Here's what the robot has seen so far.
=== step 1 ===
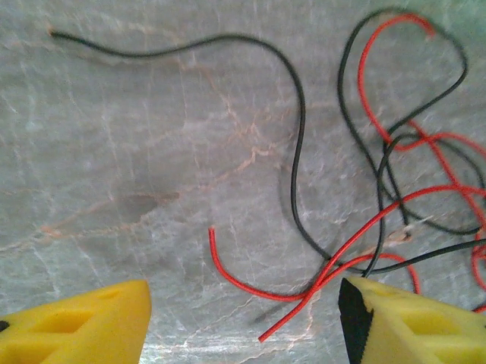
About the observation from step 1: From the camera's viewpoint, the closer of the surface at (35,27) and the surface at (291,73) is the surface at (35,27).
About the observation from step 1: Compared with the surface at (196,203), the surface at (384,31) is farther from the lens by 0.05m.
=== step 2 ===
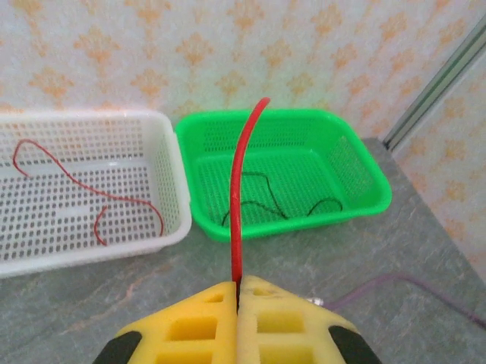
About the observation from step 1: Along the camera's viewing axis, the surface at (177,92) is 0.18m out.
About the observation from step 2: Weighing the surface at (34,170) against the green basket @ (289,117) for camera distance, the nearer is the surface at (34,170).
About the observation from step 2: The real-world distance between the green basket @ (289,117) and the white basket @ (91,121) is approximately 0.38m.
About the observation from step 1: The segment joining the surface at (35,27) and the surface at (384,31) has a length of 0.23m.
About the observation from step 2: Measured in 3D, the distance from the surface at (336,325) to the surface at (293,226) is 0.40m.
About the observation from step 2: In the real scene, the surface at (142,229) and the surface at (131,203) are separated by 0.05m, point to point.
